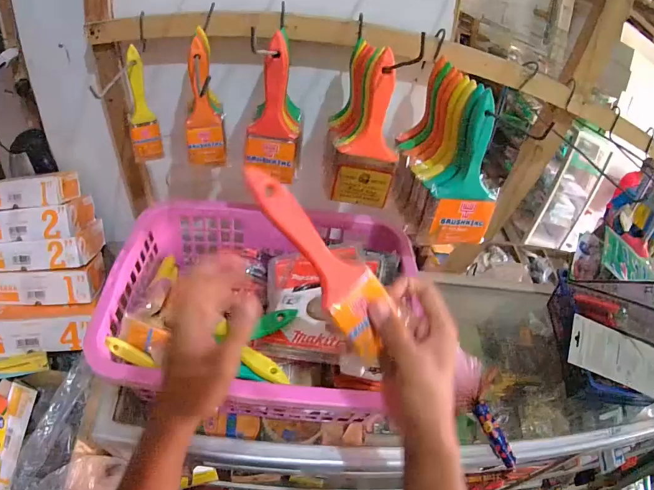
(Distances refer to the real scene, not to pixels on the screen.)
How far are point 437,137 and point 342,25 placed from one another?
196 mm

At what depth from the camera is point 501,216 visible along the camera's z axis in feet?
2.464

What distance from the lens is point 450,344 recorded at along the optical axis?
1.004 feet

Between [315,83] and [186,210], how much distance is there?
0.293 m

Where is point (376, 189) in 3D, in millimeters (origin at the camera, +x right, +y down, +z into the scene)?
(61, -67, 460)

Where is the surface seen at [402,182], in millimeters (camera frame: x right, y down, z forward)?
(108, -88, 525)

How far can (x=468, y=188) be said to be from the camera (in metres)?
0.451

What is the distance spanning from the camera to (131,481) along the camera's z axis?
26.8cm

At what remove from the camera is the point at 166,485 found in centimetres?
26.9

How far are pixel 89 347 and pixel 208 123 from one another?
12.44 inches

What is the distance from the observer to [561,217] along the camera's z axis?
232.4 cm

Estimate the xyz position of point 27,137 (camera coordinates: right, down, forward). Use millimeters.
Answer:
(-592, -252, 589)

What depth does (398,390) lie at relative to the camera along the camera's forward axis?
11.38 inches

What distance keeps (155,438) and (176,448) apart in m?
0.020

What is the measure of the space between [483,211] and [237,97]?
398 millimetres

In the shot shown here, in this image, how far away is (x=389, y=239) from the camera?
0.598 m

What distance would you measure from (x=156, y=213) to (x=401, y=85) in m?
0.439

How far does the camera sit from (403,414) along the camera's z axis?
11.41 inches
